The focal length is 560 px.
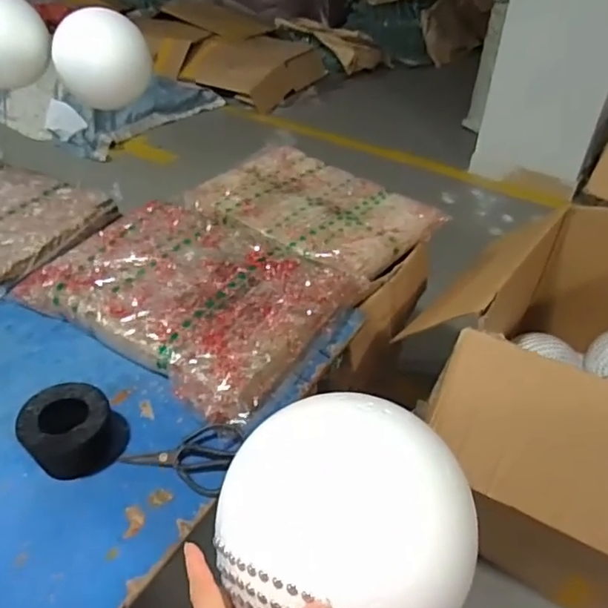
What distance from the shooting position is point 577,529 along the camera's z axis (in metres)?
0.88

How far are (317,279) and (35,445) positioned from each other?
52.6 centimetres

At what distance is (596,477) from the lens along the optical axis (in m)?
0.86

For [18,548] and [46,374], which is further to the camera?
[46,374]

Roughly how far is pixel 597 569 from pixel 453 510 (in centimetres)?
129.1

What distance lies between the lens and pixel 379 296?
1.21 metres

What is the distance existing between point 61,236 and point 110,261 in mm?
180

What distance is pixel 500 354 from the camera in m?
0.93

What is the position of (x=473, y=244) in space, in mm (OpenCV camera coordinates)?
(801, -282, 2626)

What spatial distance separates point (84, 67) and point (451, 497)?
114.2 centimetres

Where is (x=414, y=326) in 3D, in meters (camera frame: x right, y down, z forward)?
(0.238, 0.048, 1.191)

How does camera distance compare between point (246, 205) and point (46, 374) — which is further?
point (246, 205)

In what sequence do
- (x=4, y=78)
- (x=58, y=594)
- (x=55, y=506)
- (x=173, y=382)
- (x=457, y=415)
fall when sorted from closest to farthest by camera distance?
(x=58, y=594) < (x=55, y=506) < (x=173, y=382) < (x=457, y=415) < (x=4, y=78)

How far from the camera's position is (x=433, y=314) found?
1170 millimetres

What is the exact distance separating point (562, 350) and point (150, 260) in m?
0.97

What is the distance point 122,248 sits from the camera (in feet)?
3.61

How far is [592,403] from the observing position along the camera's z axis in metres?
0.87

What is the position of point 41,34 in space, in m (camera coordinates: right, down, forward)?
(-0.591, -0.606, 1.249)

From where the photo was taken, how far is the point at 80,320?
0.98m

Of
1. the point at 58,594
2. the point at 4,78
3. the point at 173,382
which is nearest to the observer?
the point at 58,594

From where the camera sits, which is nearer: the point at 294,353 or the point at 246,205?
the point at 294,353

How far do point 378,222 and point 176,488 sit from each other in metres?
0.75

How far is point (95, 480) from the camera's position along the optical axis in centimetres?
76.6
